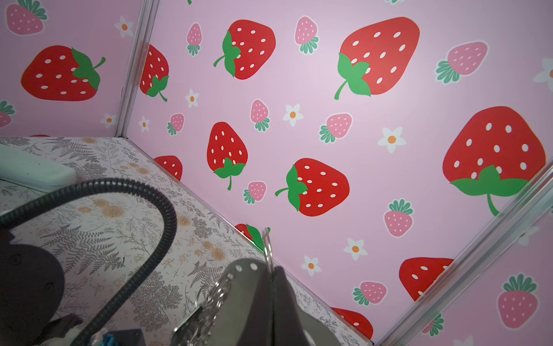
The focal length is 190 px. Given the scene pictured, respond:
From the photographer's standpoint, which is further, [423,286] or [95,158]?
[95,158]

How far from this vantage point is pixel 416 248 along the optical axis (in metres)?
0.508

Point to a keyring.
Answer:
(267, 247)

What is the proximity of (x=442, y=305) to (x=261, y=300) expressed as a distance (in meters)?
0.638

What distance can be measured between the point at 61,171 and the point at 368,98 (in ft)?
2.590

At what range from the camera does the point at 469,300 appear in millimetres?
425

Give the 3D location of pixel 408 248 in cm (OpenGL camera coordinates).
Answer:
(36.2, -20.1, -51.6)

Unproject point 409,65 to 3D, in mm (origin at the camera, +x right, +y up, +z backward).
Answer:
(332, 234, -470)

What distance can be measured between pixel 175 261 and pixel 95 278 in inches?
5.71

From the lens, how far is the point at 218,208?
725 mm

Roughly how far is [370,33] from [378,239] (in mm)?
510

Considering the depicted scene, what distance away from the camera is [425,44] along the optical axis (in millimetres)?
454

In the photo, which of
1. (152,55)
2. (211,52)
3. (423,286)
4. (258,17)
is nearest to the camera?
(423,286)

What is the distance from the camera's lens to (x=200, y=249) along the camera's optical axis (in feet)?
1.754

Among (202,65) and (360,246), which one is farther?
(202,65)

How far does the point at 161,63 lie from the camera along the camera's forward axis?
0.744 m

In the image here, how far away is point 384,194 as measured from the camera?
0.522 metres

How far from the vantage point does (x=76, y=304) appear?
323 millimetres
